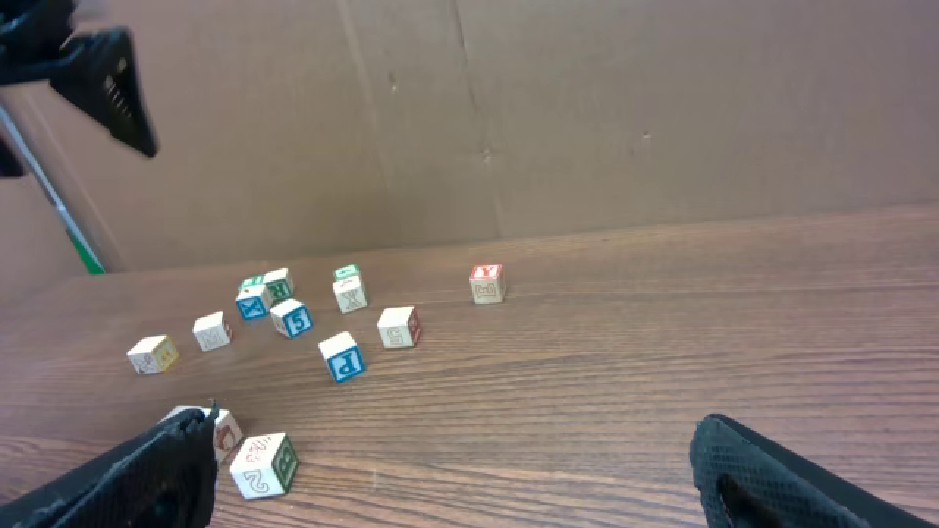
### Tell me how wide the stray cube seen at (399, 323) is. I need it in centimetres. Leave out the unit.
4.2

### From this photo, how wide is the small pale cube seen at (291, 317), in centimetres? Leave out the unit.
3.9

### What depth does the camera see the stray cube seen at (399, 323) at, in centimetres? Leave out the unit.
44.9

